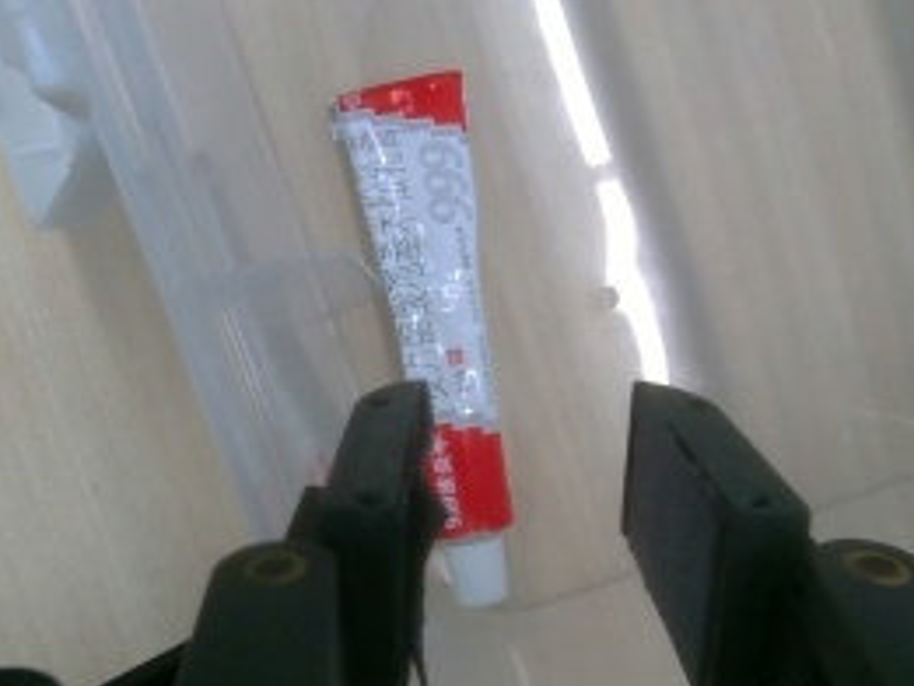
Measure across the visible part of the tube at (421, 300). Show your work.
Actual size: about 12.8 cm
Edges: (394, 81), (459, 602)
Size in pixels = sqrt((459 - 394)^2 + (602 - 81)^2) = 525 px
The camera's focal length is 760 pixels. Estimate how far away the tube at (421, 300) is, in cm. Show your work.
Distance = focal length * actual size / size in pixels = 760 * 12.8 / 525 = 18.5 cm
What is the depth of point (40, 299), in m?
0.197
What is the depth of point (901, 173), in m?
0.200
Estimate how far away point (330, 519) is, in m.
0.075
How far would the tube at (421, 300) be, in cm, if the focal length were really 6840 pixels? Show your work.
Distance = focal length * actual size / size in pixels = 6840 * 12.8 / 525 = 166.8 cm
